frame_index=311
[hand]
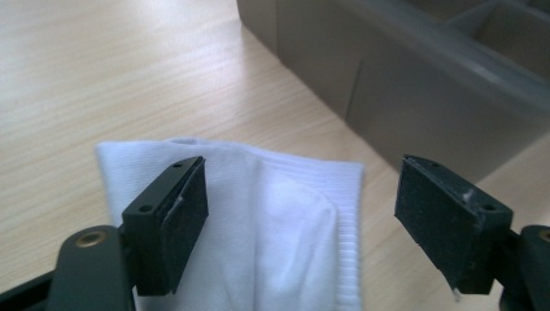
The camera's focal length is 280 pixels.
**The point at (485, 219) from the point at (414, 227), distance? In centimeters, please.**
2.7 centimetres.

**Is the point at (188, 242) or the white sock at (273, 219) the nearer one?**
The point at (188, 242).

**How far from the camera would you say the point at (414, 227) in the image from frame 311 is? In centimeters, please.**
8.9 centimetres.

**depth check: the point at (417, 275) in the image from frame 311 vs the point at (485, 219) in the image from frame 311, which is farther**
The point at (417, 275) in the image from frame 311.

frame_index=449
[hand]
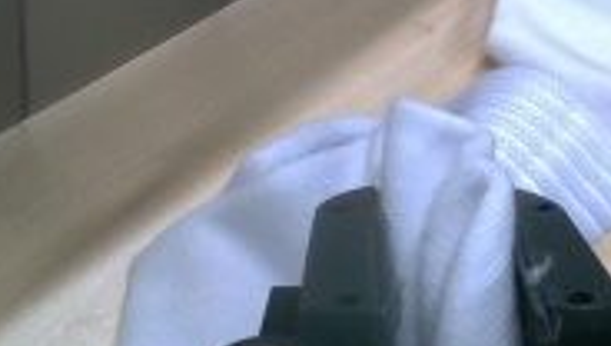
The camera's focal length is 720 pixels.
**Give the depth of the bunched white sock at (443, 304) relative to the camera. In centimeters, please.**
8.5 centimetres.

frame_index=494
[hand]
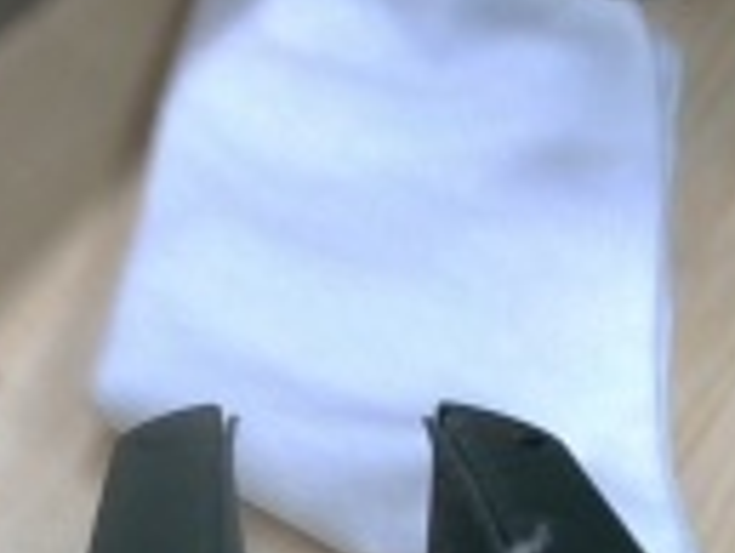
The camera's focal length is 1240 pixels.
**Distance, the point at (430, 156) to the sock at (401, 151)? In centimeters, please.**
0.5 centimetres.

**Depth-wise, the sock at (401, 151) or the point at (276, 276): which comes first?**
The point at (276, 276).

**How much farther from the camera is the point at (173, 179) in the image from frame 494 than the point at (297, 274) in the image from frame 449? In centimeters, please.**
6.0 centimetres.

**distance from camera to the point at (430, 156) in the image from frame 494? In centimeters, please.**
21.5 centimetres.

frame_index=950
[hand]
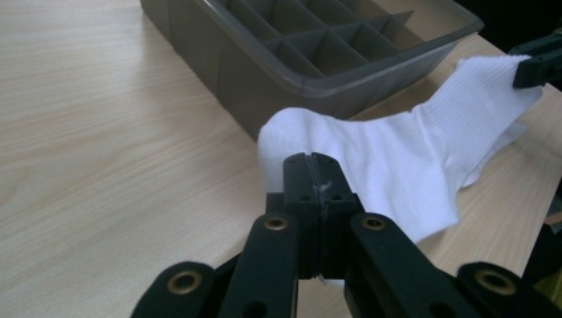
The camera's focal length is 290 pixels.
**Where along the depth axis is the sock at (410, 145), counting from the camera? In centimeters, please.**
20.5 centimetres.

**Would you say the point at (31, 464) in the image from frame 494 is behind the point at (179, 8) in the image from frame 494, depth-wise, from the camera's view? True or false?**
False.

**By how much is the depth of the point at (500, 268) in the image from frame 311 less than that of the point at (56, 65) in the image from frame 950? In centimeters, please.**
14.5 centimetres.

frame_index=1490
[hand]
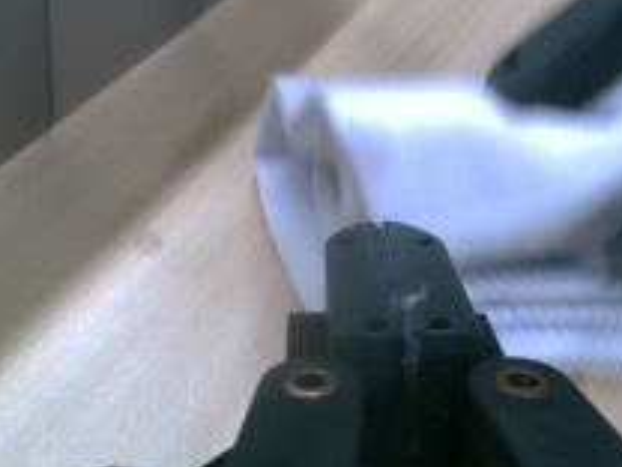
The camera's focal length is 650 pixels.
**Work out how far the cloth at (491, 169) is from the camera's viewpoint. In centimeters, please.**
12.1 centimetres.

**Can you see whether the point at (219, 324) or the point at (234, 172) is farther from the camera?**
The point at (234, 172).

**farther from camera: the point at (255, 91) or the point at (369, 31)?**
The point at (369, 31).

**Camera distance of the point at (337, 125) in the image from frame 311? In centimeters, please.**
17.5 centimetres.

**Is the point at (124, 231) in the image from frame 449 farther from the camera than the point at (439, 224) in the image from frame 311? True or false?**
True.

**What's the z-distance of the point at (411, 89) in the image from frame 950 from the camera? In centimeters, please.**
34.5 centimetres.

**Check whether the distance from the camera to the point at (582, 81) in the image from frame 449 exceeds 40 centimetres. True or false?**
False.

